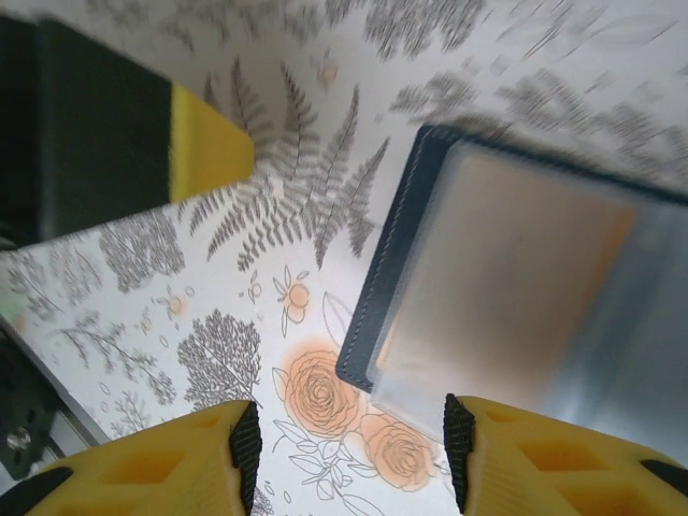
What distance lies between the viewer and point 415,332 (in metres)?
0.154

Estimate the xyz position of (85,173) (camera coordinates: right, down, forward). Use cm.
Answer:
(-7.3, -2.3, 11.5)

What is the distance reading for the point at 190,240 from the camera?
223 millimetres

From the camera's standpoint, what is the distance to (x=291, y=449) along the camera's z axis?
0.629 ft

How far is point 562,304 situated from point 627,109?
0.066 m

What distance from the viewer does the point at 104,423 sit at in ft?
0.842

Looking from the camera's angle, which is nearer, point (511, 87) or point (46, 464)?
point (511, 87)

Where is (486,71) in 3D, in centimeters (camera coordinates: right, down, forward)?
(5.1, -6.9, 15.3)

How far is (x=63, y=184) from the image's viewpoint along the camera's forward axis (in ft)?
0.371

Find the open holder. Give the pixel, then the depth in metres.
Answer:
[505,269], 0.140 metres

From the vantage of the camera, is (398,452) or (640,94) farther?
(398,452)

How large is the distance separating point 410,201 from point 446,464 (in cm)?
10.1

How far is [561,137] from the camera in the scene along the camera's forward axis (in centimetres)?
14.2

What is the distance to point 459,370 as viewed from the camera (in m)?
0.146

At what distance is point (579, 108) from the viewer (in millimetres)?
139

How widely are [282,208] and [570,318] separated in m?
0.126

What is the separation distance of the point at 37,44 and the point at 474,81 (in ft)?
0.449

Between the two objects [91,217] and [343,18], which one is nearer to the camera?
[91,217]
